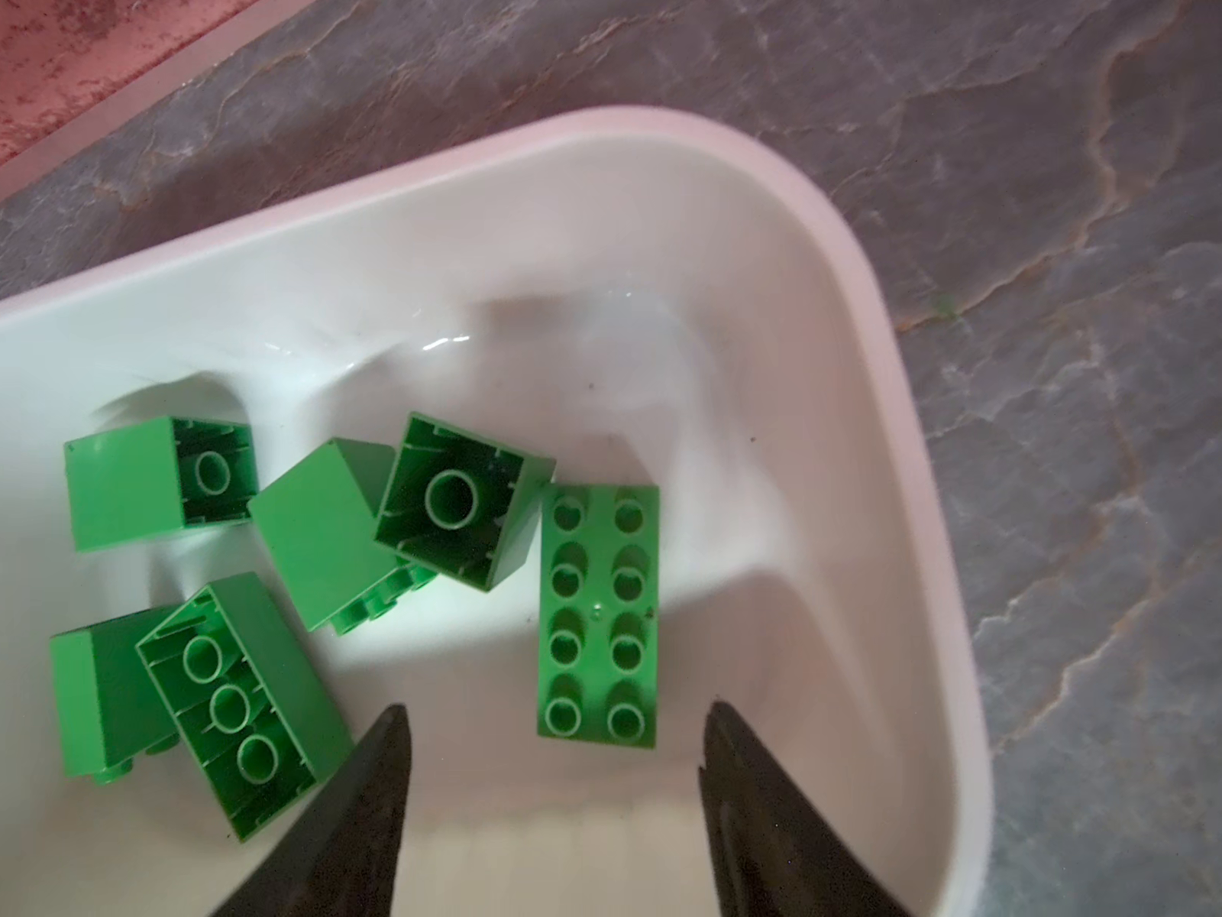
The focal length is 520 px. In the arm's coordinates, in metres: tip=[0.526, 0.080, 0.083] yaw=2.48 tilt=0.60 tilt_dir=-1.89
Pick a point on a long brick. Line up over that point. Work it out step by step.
Long brick: at (597, 615)
Spot straight below the gripper: (578, 665)
Offset right in the image ~ 0.005 m
Offset up in the image ~ 0.011 m
Image right, in the arm's axes = (cos(yaw), sin(yaw)) = (cos(2.48), sin(2.48)) = (-0.789, 0.614)
Image up, in the arm's axes = (-sin(yaw), cos(yaw)) = (-0.614, -0.789)
Move = offset right * image right + offset up * image up = 0.005 * (-0.789, 0.614) + 0.011 * (-0.614, -0.789) = (-0.011, -0.006) m
Goal = tip + move = (0.526, 0.080) + (-0.011, -0.006) = (0.515, 0.074) m
Distance to move = sqrt((-0.011)**2 + (-0.006)**2) = 0.013 m
Lined up already (within 0.02 m)? 0.013 < 0.02, so yes
